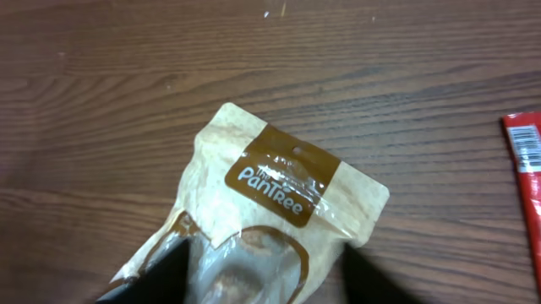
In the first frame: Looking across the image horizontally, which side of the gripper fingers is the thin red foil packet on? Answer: right
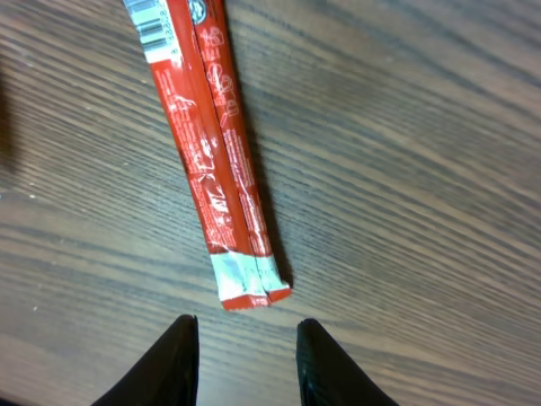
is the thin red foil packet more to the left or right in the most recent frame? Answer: left
